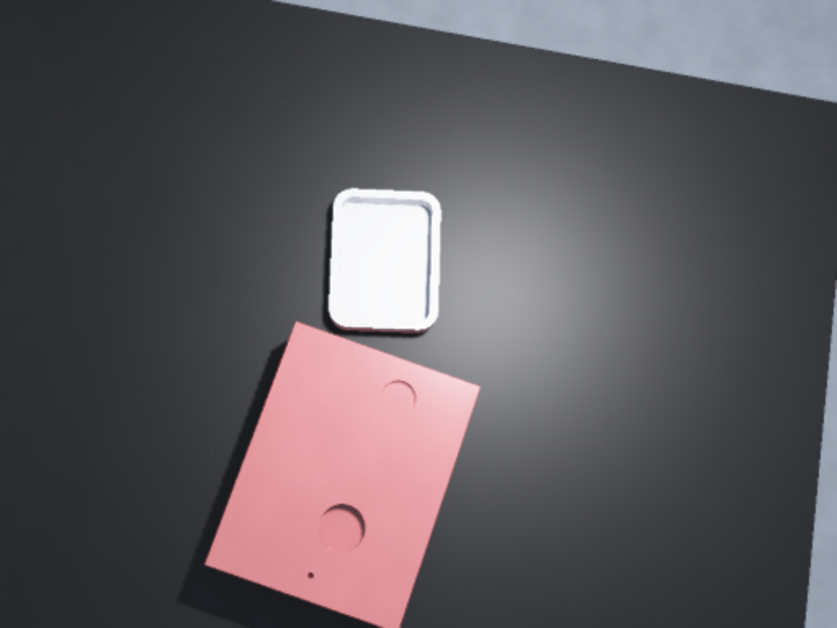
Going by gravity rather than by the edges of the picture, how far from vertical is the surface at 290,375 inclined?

about 90°

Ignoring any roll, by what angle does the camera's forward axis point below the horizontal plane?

about 79°

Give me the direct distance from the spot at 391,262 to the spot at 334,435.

about 0.16 m

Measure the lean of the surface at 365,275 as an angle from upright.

about 90°

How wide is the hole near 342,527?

about 0.03 m

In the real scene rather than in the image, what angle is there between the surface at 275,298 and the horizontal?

about 0°

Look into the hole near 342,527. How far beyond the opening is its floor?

about 0.01 m

